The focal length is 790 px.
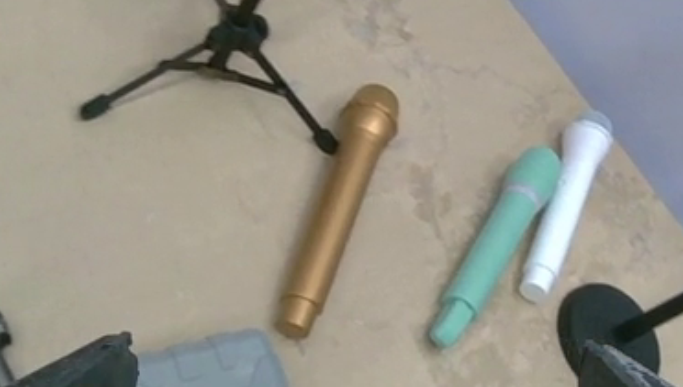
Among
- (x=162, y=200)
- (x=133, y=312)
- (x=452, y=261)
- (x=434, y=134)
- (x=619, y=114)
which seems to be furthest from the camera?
(x=619, y=114)

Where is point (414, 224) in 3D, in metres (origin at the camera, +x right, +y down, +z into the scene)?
(0.062, 0.027, 0.664)

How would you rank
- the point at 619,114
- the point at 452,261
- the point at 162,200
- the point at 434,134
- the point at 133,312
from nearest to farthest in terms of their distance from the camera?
the point at 133,312, the point at 162,200, the point at 452,261, the point at 434,134, the point at 619,114

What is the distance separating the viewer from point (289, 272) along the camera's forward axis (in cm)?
58.6

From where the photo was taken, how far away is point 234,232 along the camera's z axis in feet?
1.92

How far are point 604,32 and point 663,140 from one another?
0.444 ft

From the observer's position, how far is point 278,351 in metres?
0.55

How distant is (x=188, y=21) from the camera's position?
0.67m

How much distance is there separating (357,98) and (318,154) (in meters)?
0.06

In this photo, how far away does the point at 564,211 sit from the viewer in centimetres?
70.8

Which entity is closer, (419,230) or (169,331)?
(169,331)

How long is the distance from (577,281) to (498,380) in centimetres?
15.1

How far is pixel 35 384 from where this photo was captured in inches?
4.54

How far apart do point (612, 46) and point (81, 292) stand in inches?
24.35

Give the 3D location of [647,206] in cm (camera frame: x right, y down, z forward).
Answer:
(32.6, 1.4, 81.8)

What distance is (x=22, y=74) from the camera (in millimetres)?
575

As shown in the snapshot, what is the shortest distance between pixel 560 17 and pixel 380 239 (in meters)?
0.41

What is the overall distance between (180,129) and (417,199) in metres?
0.21

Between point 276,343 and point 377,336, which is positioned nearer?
point 276,343

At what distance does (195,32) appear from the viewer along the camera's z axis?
2.182ft

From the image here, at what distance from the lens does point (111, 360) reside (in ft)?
0.44

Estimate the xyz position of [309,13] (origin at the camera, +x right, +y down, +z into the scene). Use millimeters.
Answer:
(-28, -164, 736)

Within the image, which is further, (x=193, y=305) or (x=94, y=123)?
(x=94, y=123)
